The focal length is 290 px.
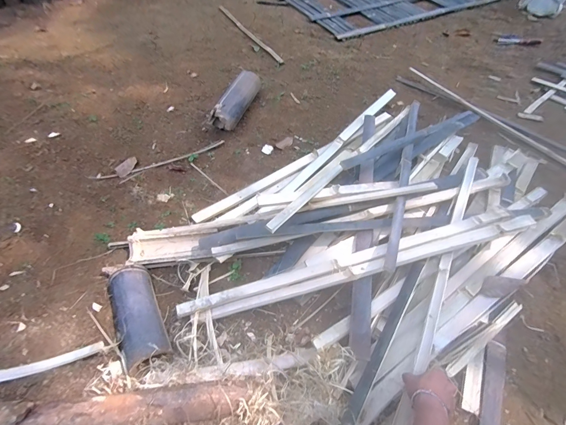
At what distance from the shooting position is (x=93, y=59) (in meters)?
1.461

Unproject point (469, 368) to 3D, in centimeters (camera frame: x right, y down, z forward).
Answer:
(42.1, 35.0, 65.4)

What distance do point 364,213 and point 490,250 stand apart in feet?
1.176

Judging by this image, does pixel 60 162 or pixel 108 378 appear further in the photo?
pixel 60 162

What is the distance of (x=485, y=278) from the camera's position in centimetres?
76.4

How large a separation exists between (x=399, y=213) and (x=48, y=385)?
3.007ft

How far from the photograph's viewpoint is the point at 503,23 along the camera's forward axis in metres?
1.967

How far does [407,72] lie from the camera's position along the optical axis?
5.026 ft

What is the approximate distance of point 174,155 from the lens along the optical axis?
110.1 cm

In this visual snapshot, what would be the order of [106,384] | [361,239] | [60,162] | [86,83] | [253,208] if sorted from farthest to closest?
[86,83], [60,162], [253,208], [361,239], [106,384]

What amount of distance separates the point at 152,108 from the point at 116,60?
0.483 m

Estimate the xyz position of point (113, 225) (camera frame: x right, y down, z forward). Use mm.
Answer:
(-522, 41, 892)

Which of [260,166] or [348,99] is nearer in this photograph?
[260,166]

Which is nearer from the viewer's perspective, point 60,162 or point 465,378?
point 465,378

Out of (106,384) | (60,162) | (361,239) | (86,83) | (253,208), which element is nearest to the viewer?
(106,384)

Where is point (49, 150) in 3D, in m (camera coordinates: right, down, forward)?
(-0.869, -0.231, 1.080)

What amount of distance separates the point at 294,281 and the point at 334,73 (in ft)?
3.945

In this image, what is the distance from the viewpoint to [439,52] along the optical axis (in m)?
1.705

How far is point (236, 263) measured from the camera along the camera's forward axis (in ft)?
2.695

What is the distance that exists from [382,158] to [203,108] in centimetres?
78.5

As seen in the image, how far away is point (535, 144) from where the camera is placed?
117.8 centimetres

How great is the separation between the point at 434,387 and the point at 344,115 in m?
1.085

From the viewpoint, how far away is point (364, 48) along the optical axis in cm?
170.1
